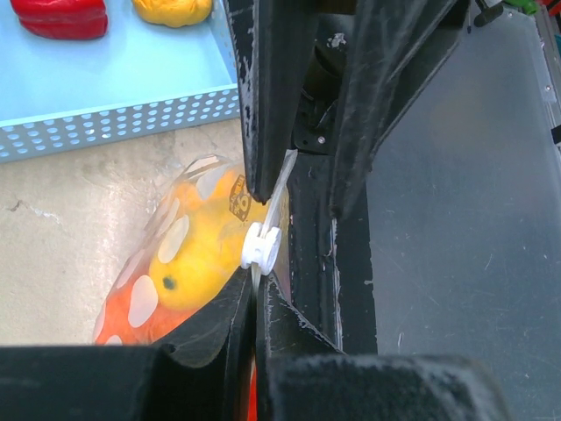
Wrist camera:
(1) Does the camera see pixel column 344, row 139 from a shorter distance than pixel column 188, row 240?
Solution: yep
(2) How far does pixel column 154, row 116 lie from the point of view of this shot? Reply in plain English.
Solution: Depth: 14.8 in.
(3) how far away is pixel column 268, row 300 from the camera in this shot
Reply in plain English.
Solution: Approximately 4.1 in.
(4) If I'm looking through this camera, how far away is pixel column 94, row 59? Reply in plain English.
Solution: That's 16.4 in.
